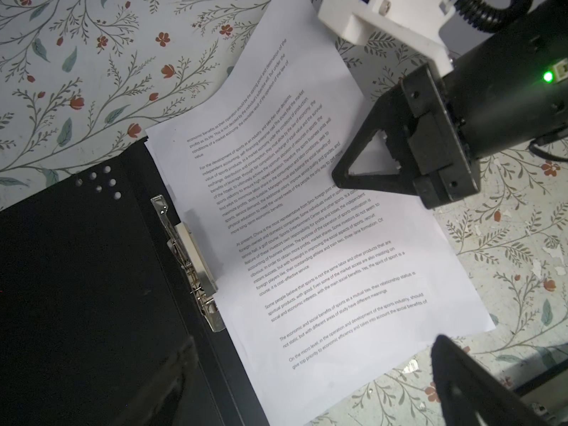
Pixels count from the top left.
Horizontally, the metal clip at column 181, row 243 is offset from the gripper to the left.
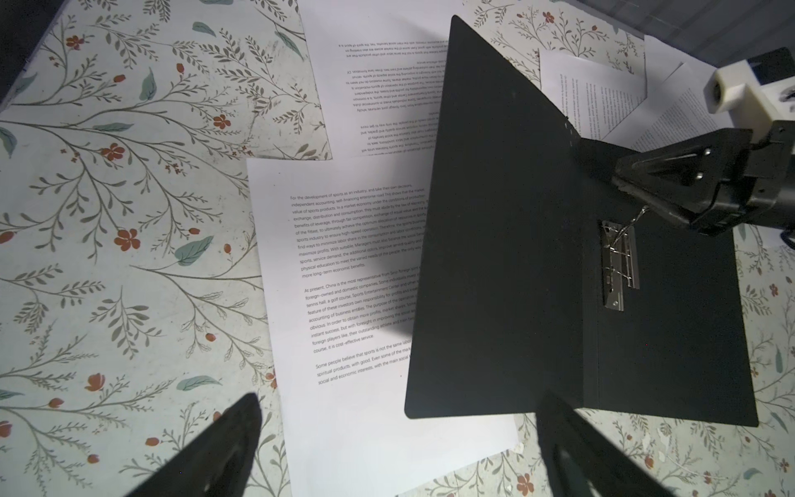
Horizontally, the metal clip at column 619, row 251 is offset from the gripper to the right.
